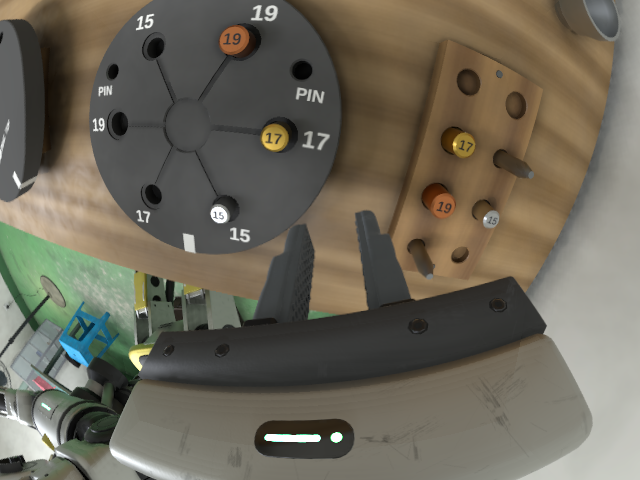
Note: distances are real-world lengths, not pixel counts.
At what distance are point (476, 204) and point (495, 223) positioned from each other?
0.87 inches

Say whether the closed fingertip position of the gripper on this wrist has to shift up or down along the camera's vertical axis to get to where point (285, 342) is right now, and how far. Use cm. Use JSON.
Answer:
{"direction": "down", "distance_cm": 3.0}

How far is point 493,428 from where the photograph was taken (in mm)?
30

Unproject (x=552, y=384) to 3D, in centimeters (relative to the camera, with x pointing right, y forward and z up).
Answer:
(4.3, 3.1, -2.7)

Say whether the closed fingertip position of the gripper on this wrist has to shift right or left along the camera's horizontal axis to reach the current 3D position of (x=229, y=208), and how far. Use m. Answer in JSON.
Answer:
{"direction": "left", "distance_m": 0.071}

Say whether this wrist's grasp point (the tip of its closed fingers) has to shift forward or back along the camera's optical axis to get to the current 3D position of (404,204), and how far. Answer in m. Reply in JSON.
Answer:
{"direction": "forward", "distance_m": 0.035}

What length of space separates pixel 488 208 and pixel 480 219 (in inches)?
0.42

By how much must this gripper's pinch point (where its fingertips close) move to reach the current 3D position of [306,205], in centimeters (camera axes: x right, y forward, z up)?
(-1.7, 3.0, 2.0)

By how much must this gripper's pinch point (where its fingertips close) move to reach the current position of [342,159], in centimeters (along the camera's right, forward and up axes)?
(0.8, 3.6, 5.5)

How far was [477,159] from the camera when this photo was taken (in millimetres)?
165

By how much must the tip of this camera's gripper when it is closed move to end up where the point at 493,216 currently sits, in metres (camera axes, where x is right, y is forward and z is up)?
(0.119, 0.014, 0.013)

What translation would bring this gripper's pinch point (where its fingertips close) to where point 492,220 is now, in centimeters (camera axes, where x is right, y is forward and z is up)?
(11.9, 1.6, 1.0)

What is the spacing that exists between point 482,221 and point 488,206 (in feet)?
0.043

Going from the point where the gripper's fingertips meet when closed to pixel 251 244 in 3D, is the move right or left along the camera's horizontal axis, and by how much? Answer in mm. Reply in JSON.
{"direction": "left", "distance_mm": 61}

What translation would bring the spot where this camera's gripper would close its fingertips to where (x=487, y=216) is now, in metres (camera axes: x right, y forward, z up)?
(0.114, 0.015, 0.013)

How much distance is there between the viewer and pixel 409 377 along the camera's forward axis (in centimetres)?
4.5

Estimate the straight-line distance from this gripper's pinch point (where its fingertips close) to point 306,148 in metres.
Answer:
0.057

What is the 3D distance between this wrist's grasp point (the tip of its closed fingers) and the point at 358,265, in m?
0.092

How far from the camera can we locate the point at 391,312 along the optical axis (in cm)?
6.2

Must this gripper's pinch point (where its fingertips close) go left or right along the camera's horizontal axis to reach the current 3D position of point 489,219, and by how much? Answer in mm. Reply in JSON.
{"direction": "right", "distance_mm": 116}
